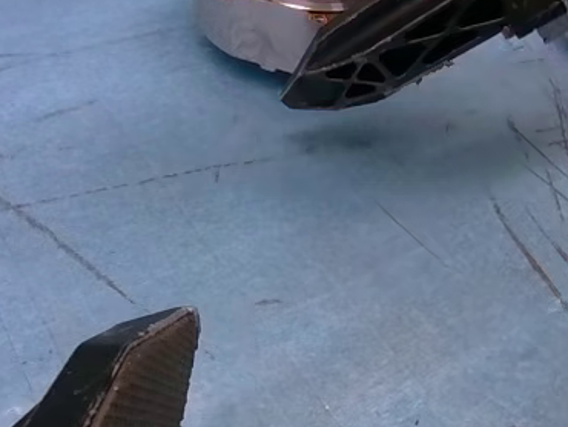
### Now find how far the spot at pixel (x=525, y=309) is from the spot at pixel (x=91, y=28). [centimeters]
Roughly 20.4 cm.

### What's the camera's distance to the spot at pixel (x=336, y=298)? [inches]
Roughly 6.4 in.

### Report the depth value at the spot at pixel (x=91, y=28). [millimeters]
Roughly 263 mm.

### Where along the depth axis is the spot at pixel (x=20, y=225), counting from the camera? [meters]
Roughly 0.182 m.

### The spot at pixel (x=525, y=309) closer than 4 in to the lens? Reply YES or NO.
NO.

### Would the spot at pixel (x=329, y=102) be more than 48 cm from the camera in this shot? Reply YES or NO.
NO.

